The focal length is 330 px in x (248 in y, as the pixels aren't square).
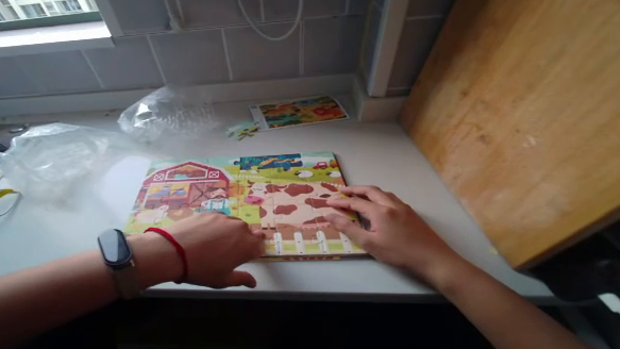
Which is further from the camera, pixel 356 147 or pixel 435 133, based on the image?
pixel 356 147

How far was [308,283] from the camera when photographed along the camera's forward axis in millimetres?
394

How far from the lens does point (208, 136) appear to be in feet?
2.054

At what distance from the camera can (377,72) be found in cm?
58.9

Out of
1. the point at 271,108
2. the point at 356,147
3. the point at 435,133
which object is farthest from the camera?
the point at 271,108

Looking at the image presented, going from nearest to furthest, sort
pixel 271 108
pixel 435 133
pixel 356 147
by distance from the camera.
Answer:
pixel 435 133 → pixel 356 147 → pixel 271 108

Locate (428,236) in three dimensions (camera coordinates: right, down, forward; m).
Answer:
(0.115, 0.081, 0.395)

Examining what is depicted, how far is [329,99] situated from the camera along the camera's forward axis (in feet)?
2.327

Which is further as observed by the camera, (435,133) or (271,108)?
(271,108)

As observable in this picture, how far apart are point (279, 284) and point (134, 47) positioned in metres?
0.630

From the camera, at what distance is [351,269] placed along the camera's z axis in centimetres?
41.0

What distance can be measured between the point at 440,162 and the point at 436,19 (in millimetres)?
270

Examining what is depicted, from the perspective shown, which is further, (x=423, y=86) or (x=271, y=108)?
(x=271, y=108)

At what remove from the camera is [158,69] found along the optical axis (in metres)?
0.635

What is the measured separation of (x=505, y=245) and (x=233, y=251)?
0.299m

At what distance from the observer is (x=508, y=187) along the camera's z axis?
41.8 cm

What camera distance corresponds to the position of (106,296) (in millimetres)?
235

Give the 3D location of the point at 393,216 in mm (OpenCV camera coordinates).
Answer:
(85, 58, 405)

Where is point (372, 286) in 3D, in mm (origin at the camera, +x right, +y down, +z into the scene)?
(60, 153, 396)

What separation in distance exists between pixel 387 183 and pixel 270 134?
23.8 cm

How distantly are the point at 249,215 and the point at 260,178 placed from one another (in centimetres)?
8.8

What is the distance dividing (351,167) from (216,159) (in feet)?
0.727

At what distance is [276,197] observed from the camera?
19.15 inches
